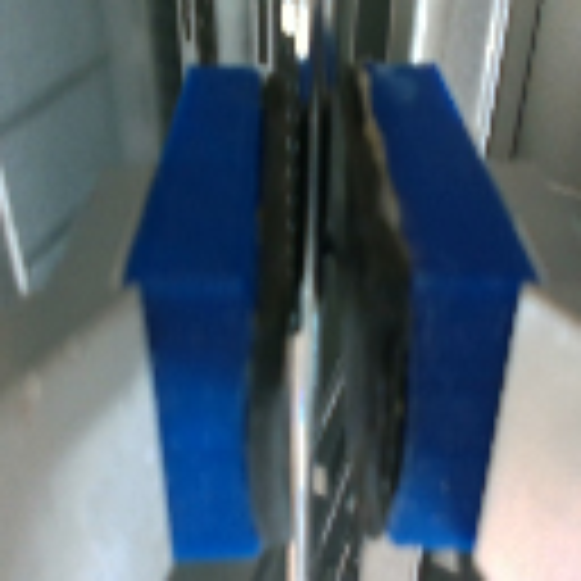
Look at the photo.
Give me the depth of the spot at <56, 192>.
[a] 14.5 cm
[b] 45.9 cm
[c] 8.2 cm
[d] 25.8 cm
a

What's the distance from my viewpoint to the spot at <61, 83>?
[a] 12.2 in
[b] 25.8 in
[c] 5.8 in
c

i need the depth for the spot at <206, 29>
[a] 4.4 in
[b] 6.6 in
b

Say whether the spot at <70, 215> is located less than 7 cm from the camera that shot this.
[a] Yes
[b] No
b

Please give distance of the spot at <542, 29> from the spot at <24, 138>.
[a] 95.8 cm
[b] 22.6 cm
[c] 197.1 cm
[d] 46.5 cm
b

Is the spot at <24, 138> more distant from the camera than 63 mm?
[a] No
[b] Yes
b

